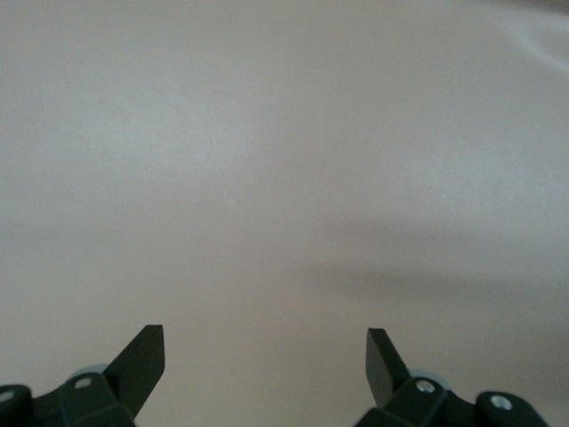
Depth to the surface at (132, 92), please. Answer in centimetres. 57.0
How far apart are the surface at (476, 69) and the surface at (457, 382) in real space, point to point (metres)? 0.547
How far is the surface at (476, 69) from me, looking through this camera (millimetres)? 570
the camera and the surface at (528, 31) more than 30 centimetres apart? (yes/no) yes
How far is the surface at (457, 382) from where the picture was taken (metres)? 0.616
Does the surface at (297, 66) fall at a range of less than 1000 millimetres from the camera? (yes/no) yes
